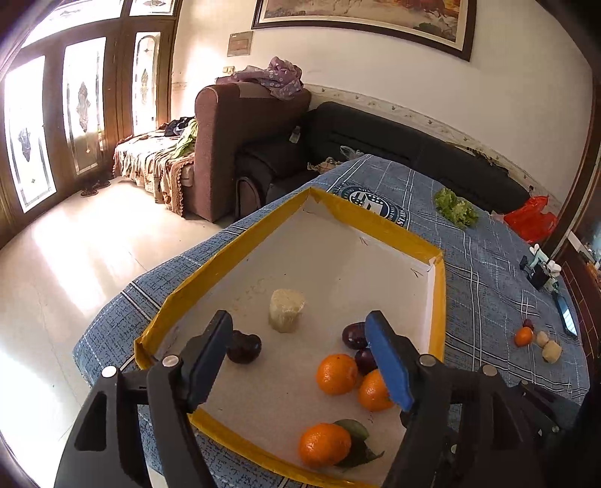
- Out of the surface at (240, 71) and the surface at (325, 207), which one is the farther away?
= surface at (240, 71)
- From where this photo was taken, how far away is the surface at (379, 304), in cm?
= 25.1
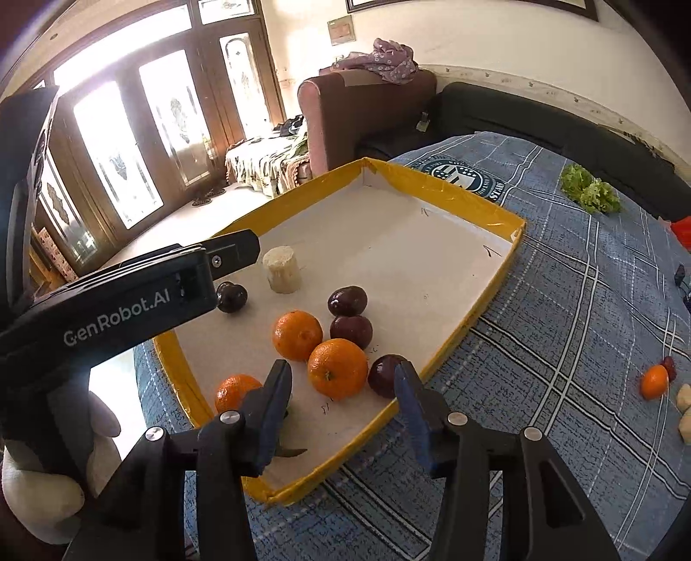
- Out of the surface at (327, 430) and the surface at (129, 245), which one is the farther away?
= surface at (129, 245)
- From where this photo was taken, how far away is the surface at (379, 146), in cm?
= 116.7
